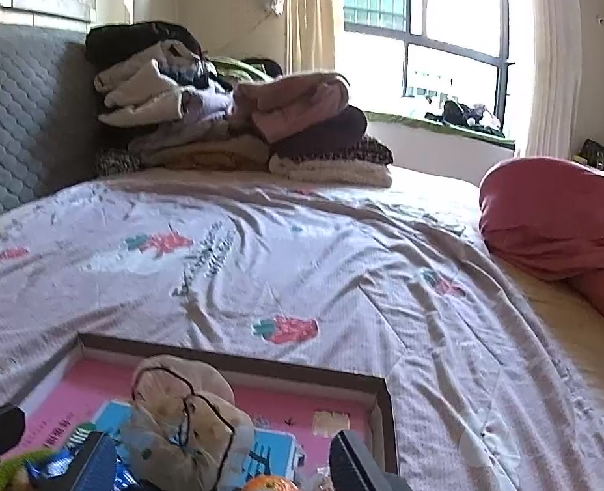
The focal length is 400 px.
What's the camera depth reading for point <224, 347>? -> about 40.0 centimeters
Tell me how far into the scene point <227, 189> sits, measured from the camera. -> about 90.7 centimeters
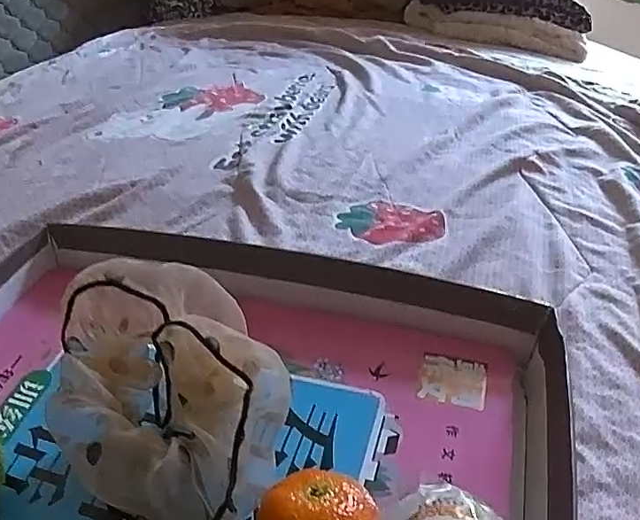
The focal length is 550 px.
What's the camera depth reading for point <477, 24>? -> about 100.7 centimeters
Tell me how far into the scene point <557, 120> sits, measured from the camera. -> about 56.5 centimeters
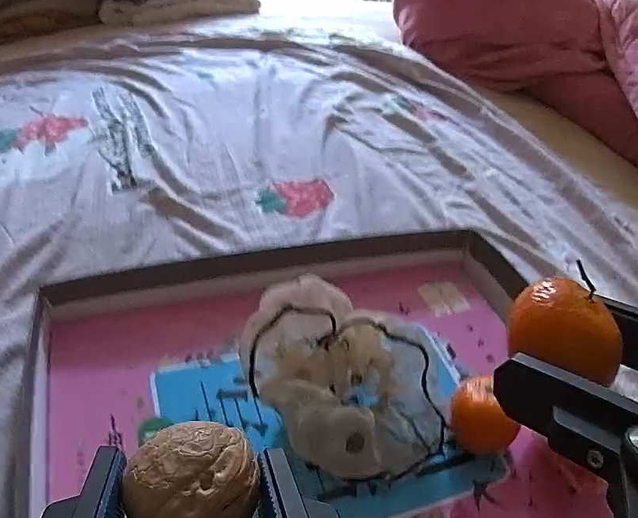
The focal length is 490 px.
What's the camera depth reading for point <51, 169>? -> about 39.8 centimeters
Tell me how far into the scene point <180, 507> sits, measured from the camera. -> about 8.8 centimeters
